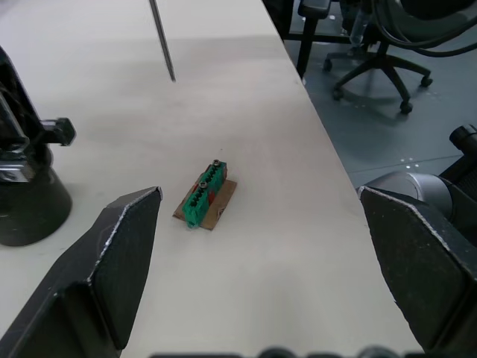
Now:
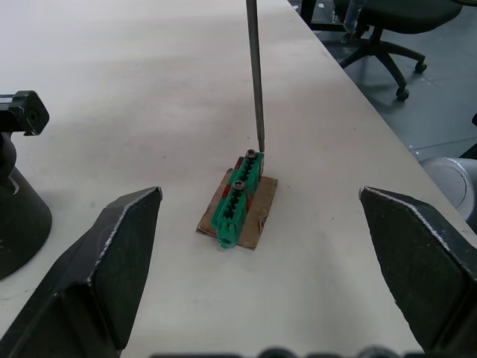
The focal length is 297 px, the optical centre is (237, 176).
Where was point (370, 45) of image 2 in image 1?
[376, 59]
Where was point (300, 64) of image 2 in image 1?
[275, 90]
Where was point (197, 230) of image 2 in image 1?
[173, 215]
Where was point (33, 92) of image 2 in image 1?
[67, 118]
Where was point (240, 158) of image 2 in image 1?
[209, 165]
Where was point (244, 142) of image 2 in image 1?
[217, 152]
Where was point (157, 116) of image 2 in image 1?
[154, 130]
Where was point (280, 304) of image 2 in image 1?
[222, 266]
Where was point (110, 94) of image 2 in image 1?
[120, 110]
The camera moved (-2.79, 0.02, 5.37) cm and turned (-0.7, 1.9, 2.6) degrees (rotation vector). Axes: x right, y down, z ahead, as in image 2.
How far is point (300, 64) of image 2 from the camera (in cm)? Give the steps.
Same point in image 1: (275, 90)
Lens distortion: small
With the camera's turn undone = (275, 90) rotated by (0.7, -1.9, -2.6) degrees = (261, 85)
Disparity in x = 261 - 300 = -39 px
Pixels from centre = 261 - 237 = 24 px
Depth = (focal length * move right - pixels from centre * move ahead) / disparity = (297 * (-2.79) - 24 * 5.37) / (-39) = (-828.63 - 128.88) / (-39) = -957.51 / (-39) = 24.6 cm
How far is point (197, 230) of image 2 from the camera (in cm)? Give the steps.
Same point in image 1: (173, 215)
Lens distortion: small
With the camera's turn undone = (173, 215) rotated by (0.7, -1.9, -2.6) degrees = (165, 215)
Disparity in x = 165 - 197 = -32 px
Pixels from centre = 165 - 237 = -72 px
Depth = (focal length * move right - pixels from centre * move ahead) / disparity = (297 * (-2.79) - (-72) * 5.37) / (-32) = (-828.63 - (-386.64)) / (-32) = -441.99 / (-32) = 13.8 cm
